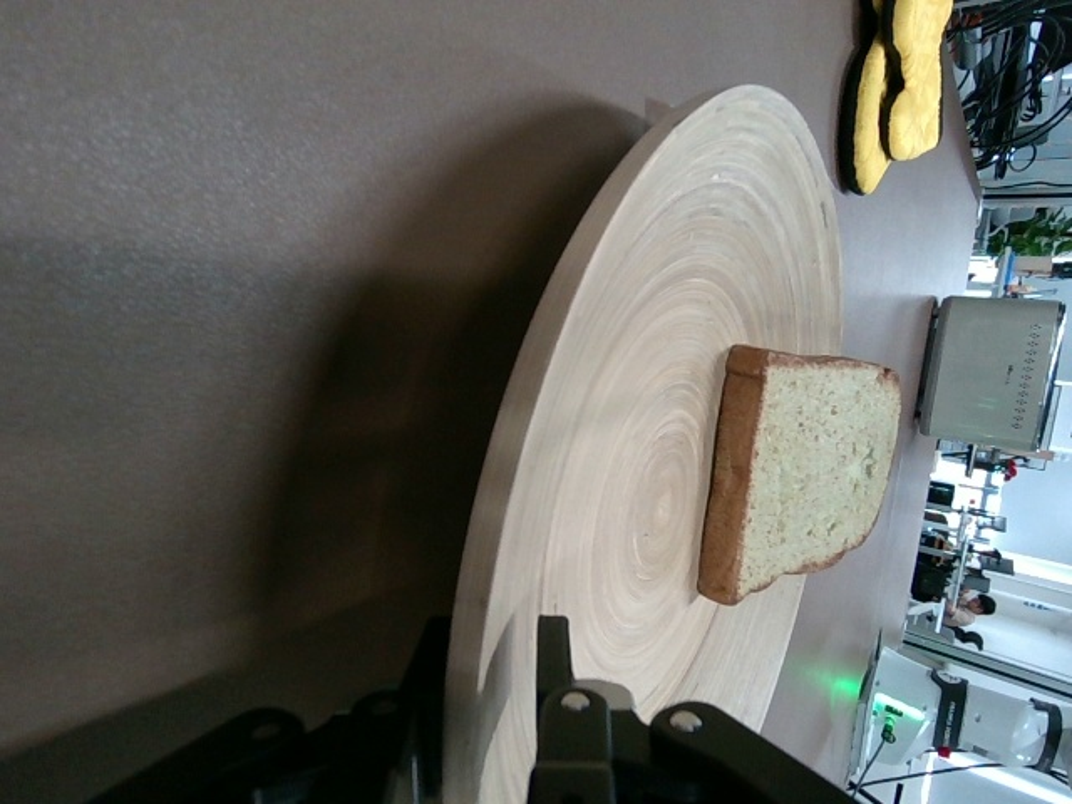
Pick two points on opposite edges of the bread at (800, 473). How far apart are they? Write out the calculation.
True span ~ 10.5 cm
Endpoints: (787, 573), (817, 357)
Apparent span = sqrt((817 - 787)**2 + (573 - 357)**2) = 218 px
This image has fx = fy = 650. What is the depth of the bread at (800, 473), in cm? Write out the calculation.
Depth = focal length * true span / apparent span = 650 * 10.5 / 218 = 31.3 cm
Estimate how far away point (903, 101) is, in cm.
47.6
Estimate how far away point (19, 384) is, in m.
0.092
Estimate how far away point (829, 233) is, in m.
0.291
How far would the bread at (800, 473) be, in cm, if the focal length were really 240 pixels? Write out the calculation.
Depth = focal length * true span / apparent span = 240 * 10.5 / 218 = 11.6 cm
